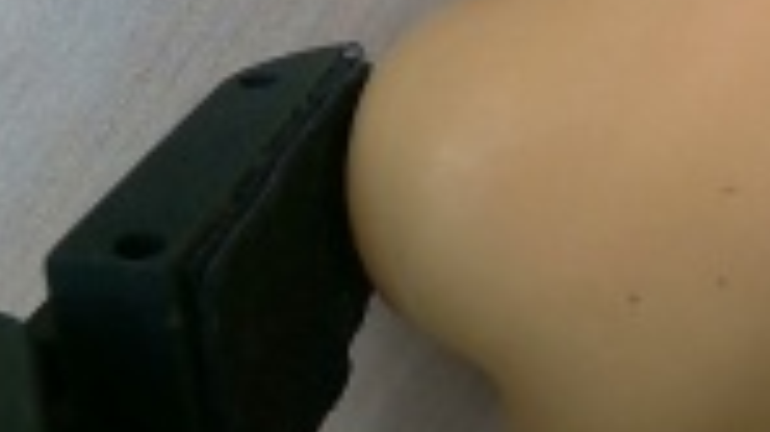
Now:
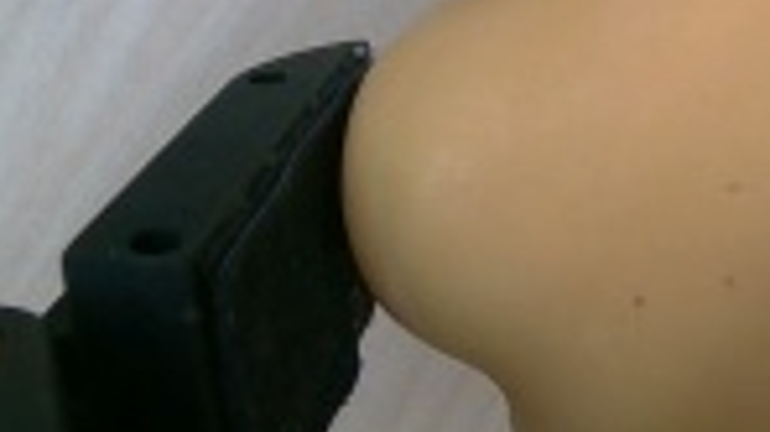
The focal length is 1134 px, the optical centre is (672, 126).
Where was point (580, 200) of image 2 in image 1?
moved
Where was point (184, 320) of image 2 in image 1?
on the gripper
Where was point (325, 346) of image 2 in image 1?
on the gripper
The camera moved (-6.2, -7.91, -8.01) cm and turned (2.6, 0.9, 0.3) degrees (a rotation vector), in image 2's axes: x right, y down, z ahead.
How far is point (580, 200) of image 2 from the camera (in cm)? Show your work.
Same point in image 1: it moved, so can't triangulate
Depth by eye ≈ 7.8 cm
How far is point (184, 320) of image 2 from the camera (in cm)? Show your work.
Same point in image 1: it moves with the camera, so can't triangulate
Depth by eye ≈ 6.8 cm
